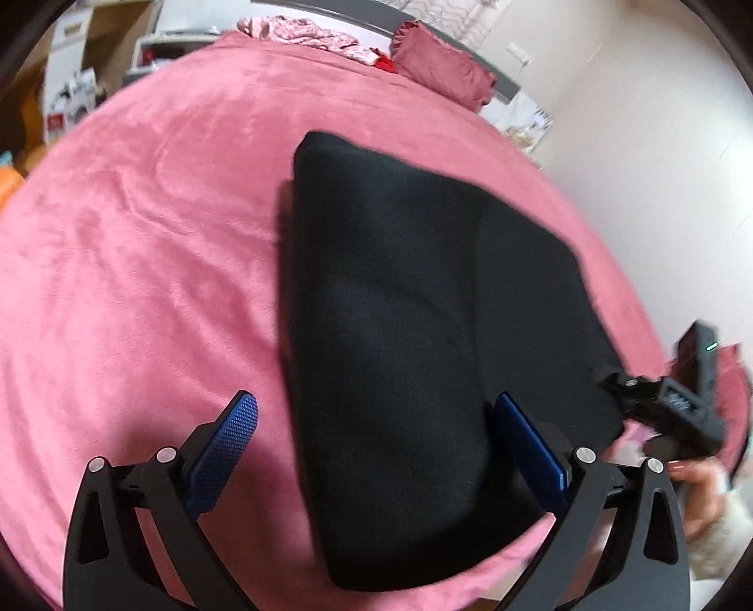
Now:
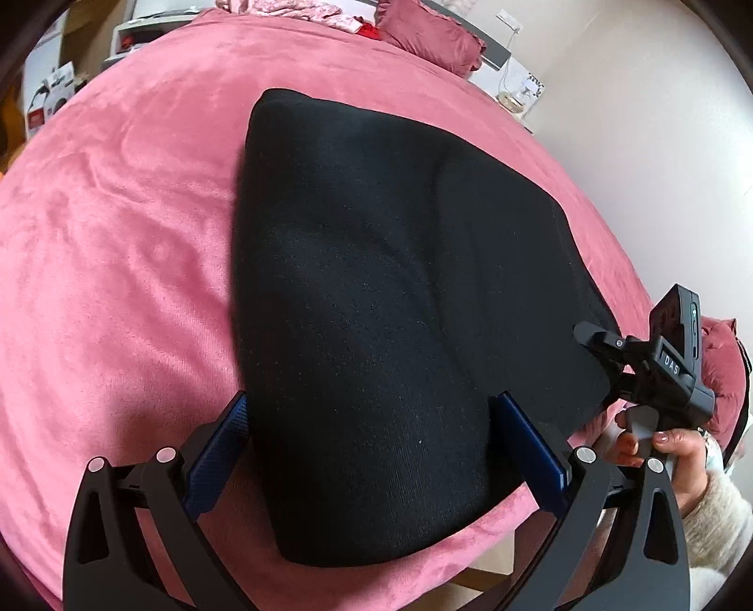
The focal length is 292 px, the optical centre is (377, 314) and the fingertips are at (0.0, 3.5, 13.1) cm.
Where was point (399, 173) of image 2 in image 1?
[441, 227]
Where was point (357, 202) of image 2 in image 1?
[408, 257]
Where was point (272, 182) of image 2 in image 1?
[324, 230]
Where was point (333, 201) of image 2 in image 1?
[386, 255]
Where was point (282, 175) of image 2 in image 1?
[334, 224]
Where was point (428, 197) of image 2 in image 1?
[467, 252]
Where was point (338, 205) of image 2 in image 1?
[391, 259]
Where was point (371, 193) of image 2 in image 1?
[419, 249]
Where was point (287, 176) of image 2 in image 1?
[339, 226]
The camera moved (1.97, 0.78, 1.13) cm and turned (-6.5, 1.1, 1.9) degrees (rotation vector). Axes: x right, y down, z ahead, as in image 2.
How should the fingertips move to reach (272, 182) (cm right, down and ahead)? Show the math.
Same point in image 1: (324, 230)
Lens distortion: too large to triangulate
Depth by eye ≈ 13.4 cm
Right of the camera ≈ -5.5 cm
Down from the camera ≈ -6.9 cm
Offset = (right, down, depth) − fingertips = (-5.5, -6.9, 13.4) − (0.0, 3.5, 13.1) = (-5.5, -10.4, 0.3) cm
Would the fingertips close on that exact spot? no
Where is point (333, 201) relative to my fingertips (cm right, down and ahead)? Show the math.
Same point in image 1: (386, 255)
Lens distortion: small
Corrected for the turn = (386, 255) rotated by (6.5, -1.1, -1.9) degrees = (378, 219)
Parallax in x = 378 − 333 = 45 px
Pixels from centre = 378 − 377 = 1 px
Depth = (focal length × move right − pixels from centre × move ahead) / parallax = (292 × 1.97 − 1 × 1.13) / 45 = (575.24 − 1.13) / 45 = 574.11 / 45 = 12.8 cm
Right of the camera ≈ -2.0 cm
Down from the camera ≈ -5.3 cm
Offset = (right, down, depth) − fingertips = (-2.0, -5.3, 12.8) − (0.0, 3.5, 13.1) = (-2.0, -8.8, -0.3) cm
Would the fingertips close on that exact spot? no
